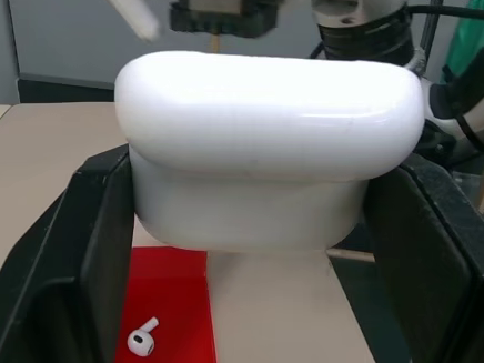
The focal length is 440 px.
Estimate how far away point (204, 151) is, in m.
0.073
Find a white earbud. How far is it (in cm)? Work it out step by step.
Location: (141, 344)
Endpoints: (138, 355), (144, 324)
Size in the image = sqrt((144 - 138)^2 + (355 - 324)^2) = 32 px
True size ≈ 2.1 cm
Distance = focal length * true size / size in the image = 440 * 2.1 / 32 = 28.9 cm
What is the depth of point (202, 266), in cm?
35.7
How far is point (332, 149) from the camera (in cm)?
7.2
